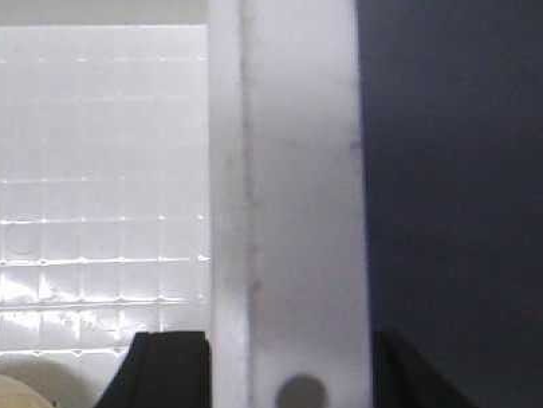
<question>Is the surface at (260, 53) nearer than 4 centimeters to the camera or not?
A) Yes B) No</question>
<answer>B) No</answer>
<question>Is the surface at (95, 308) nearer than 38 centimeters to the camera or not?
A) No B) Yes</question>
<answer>B) Yes</answer>
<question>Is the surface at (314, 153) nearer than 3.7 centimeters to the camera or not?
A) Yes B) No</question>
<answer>B) No</answer>
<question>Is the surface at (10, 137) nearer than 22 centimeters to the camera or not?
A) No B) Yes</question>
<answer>A) No</answer>
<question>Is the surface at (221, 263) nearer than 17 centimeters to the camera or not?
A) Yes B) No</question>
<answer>A) Yes</answer>
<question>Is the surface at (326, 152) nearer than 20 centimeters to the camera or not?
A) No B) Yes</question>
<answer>B) Yes</answer>
